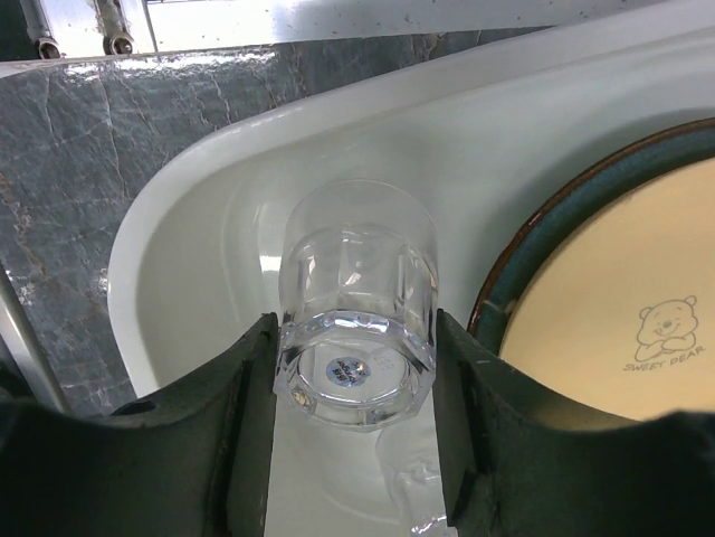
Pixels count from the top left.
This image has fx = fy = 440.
Query: Estimate how far from the lens the plate located at <615, 324> is.
Result: approx. 22.6 centimetres
Query: Estimate how far from the lens the tub located at <201, 224> is.
Result: approx. 16.8 centimetres
Query: Give the horizontal offset in the image from the fingertips to the tub located at <201, 224>.
Result: left 6.0 centimetres
Query: how far left or right do the fingers have to go to be in line with the plate located at <615, 324>
Result: right 13.3 centimetres
